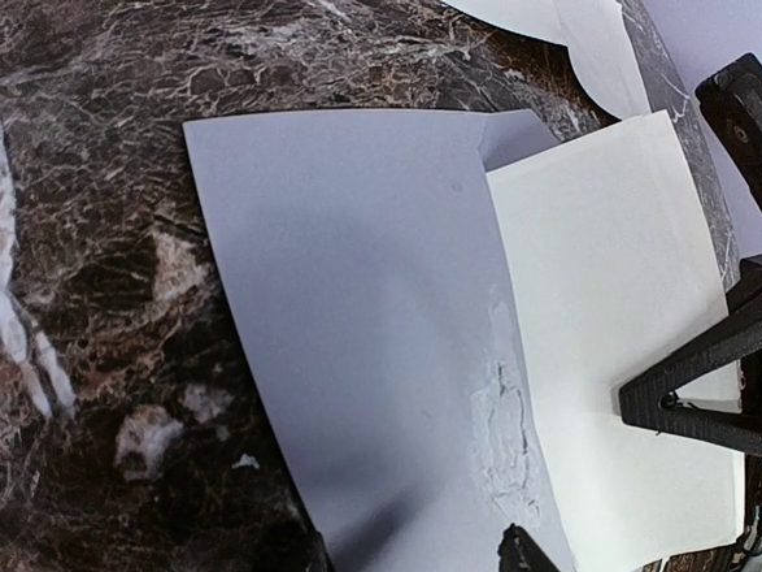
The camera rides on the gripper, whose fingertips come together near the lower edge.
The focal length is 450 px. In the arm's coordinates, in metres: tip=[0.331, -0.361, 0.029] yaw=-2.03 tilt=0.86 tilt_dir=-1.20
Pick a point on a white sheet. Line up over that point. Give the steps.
White sheet: pixel (613, 267)
Going straight down, the gripper lands at: (378, 534)
Gap right in the picture: about 0.075 m
Gap up in the picture: about 0.075 m
Picture right, in the arm's axes = (cos(yaw), sin(yaw)) = (cos(-2.03), sin(-2.03)) = (-0.443, -0.896)
Picture up, in the arm's axes = (-sin(yaw), cos(yaw)) = (0.896, -0.443)
Move = gap right * picture right + gap up * picture up = 0.075 * (-0.443, -0.896) + 0.075 * (0.896, -0.443) = (0.034, -0.100) m
Goal = tip + move = (0.331, -0.361) + (0.034, -0.100) = (0.365, -0.461) m
Length of the move = sqrt(0.034^2 + (-0.100)^2) = 0.106 m
Lined up before moving (within 0.02 m)? 0.106 >= 0.02, so no
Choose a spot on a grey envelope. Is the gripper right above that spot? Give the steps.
Grey envelope: pixel (353, 228)
Going straight down, the gripper lands at: (378, 534)
Gap right in the picture: about -0.006 m
Gap up in the picture: about 0.078 m
Picture right, in the arm's axes = (cos(yaw), sin(yaw)) = (cos(-2.03), sin(-2.03)) = (-0.443, -0.896)
Picture up, in the arm's axes = (-sin(yaw), cos(yaw)) = (0.896, -0.443)
Move = gap right * picture right + gap up * picture up = -0.006 * (-0.443, -0.896) + 0.078 * (0.896, -0.443) = (0.073, -0.029) m
Goal = tip + move = (0.331, -0.361) + (0.073, -0.029) = (0.404, -0.390) m
Length of the move = sqrt(0.073^2 + (-0.029)^2) = 0.079 m
Lined up (within 0.02 m)? 0.079 >= 0.02, so no
